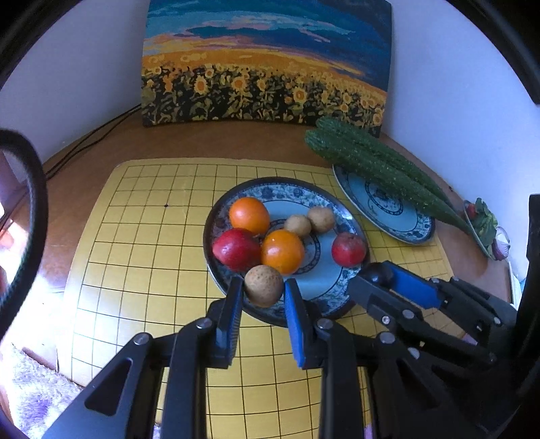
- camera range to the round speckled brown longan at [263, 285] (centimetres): 10.9
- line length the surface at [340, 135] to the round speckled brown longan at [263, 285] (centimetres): 23.7
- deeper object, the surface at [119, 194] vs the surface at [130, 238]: surface at [119, 194]
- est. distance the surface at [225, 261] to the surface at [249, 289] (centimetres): 3.3
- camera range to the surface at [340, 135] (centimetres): 24.8
